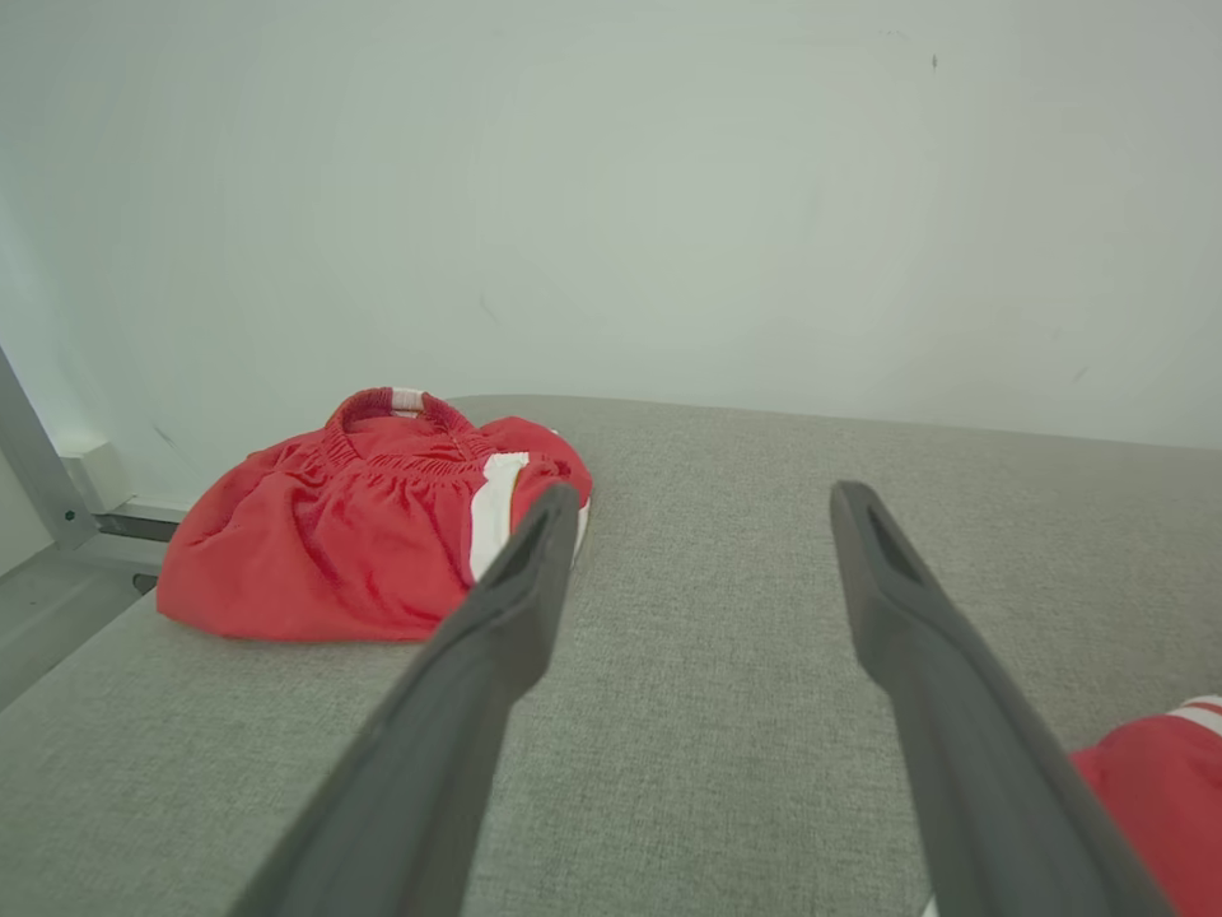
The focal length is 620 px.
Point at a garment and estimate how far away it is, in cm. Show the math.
Pixel: (336, 543)
Opposite edges: (198, 627), (543, 427)
Apparent size = √((543 − 198)² + (627 − 427)²) = 399 px
Actual size ≈ 18.8 cm
Depth = focal length × actual size ÷ apparent size = 620 × 18.8 ÷ 399 = 29.2 cm
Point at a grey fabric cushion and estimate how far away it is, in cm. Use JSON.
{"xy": [699, 791], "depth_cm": 19.8}
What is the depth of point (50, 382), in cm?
72.5
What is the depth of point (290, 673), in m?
0.240
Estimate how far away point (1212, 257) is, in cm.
50.2
